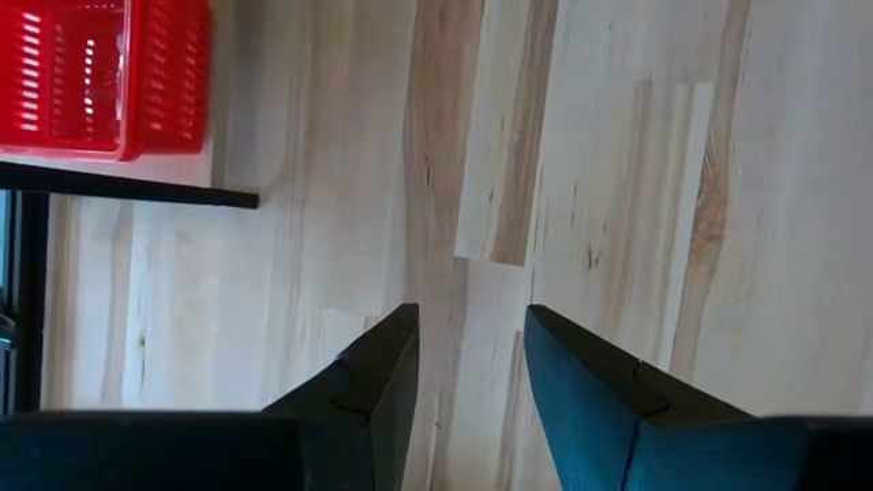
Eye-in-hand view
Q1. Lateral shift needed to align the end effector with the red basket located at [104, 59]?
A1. 0.258 meters to the left.

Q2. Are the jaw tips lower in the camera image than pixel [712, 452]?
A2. No.

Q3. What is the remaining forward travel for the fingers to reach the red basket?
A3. 0.252 meters.

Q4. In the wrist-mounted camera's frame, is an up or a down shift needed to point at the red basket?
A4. Up.

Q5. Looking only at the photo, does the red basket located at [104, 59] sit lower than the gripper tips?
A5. No.

